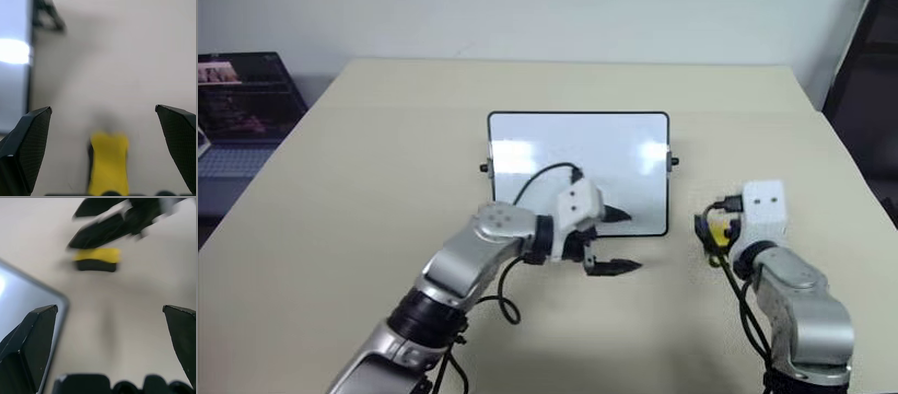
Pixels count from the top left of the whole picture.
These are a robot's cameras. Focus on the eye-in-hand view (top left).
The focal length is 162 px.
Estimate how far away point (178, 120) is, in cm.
7.9
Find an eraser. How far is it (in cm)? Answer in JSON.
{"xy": [108, 163], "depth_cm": 15.0}
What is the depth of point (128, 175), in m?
0.155
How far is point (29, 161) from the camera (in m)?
0.067
